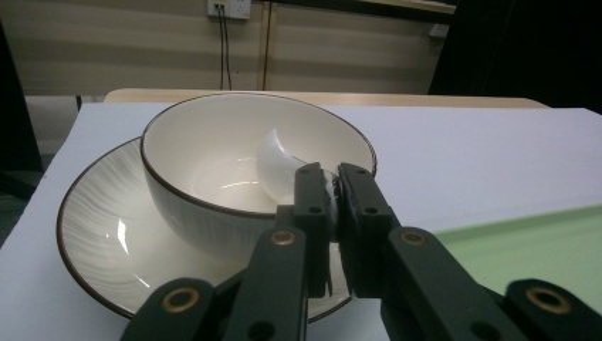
camera to point (280, 81) distance pls
In millimeters, please. Tell me briefly. -> It's roughly 1502 millimetres from the lens.
Point (385, 118) is how far from the camera, in millimeters? Tell me briefly. -> Approximately 390 millimetres.
Which is nearest the camera out of point (361, 30) and point (250, 107)? Tell me briefly. -> I'd say point (250, 107).
How far away from the viewer does point (347, 88) sit, in millimeters? Tell me briefly. -> Approximately 1628 millimetres.
Based on this photo, what's the distance between point (347, 88) and point (250, 107), in millimeters? Tell me briefly. -> ~1506 millimetres
